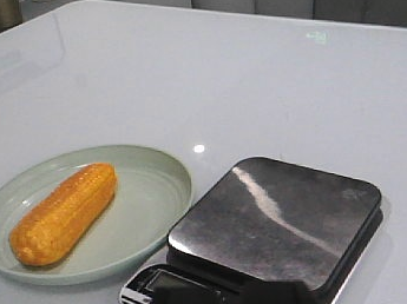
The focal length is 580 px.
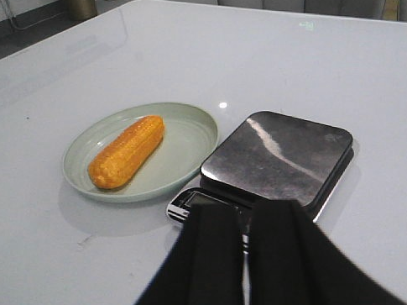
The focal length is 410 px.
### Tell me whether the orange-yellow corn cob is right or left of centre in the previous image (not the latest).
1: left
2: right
1

